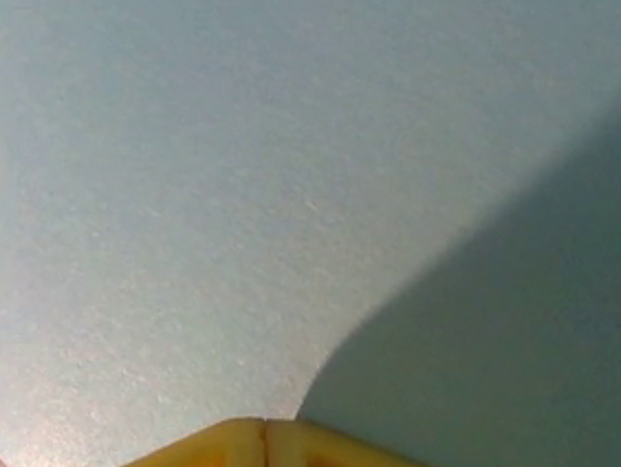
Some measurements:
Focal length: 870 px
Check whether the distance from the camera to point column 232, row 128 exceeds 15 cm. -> no
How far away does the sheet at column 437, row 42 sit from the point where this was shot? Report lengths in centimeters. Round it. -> about 7 cm
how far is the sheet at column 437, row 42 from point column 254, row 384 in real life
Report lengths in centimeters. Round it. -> about 4 cm
